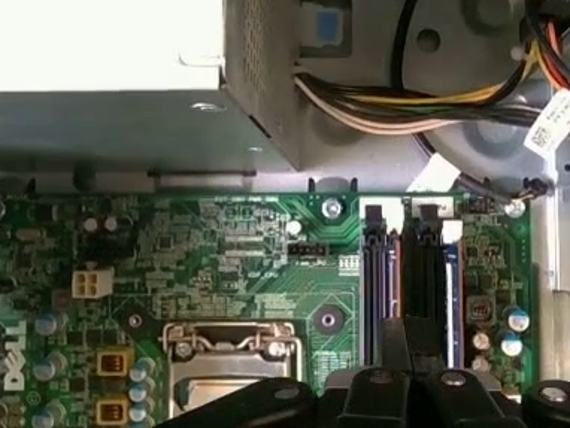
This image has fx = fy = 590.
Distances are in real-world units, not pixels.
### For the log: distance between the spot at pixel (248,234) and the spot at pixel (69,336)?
Around 3.1 inches

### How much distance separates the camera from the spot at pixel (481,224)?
Around 8.9 inches

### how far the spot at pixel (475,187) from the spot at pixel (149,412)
Around 6.0 inches

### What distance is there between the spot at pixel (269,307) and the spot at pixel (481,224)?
Around 3.5 inches

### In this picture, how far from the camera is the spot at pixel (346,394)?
Around 4.9 inches

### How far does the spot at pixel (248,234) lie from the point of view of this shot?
Around 9.3 inches

